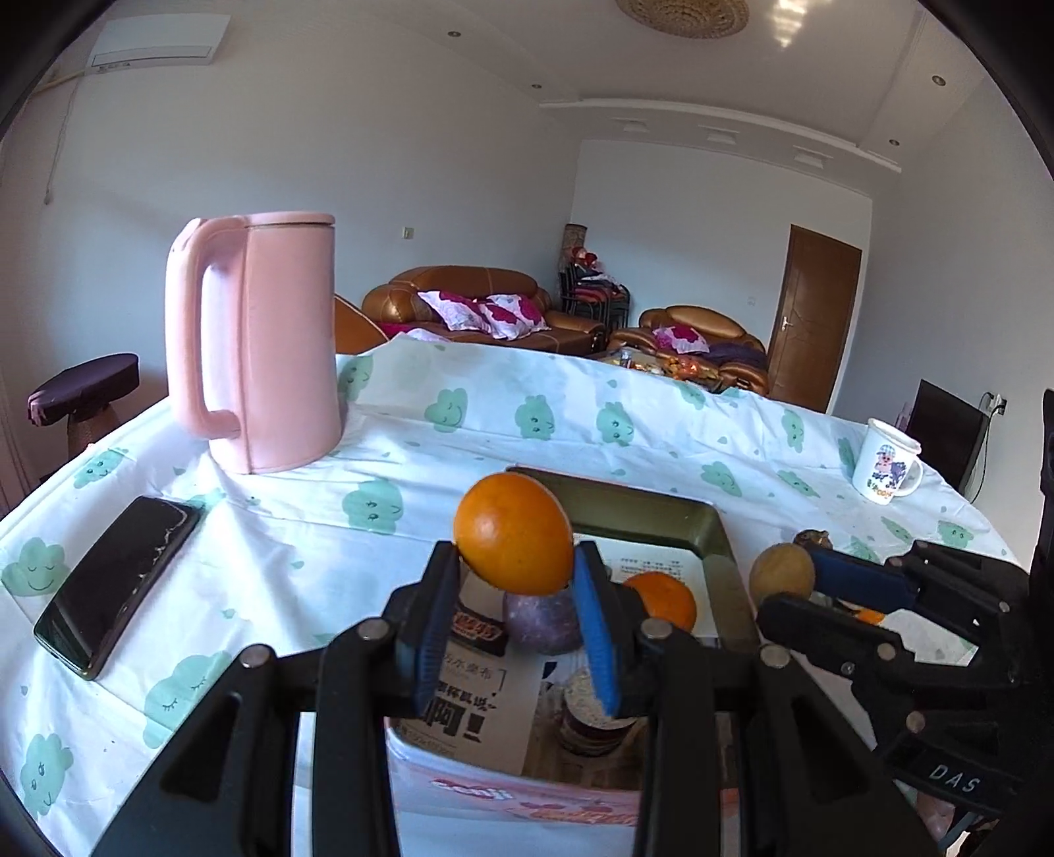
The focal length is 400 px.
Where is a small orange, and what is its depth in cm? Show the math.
Location: (510, 525)
Endpoints: (513, 472), (513, 592)
Span in the image = 592 - 472 = 120 px
Actual span ≈ 3.5 cm
Distance from the camera = focal length · actual span / span in the image = 400 · 3.5 / 120 = 11.7 cm
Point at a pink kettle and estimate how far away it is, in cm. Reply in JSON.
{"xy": [250, 352], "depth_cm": 25.4}
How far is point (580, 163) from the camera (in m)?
3.972
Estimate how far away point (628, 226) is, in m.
3.986
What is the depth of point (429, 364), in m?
0.443
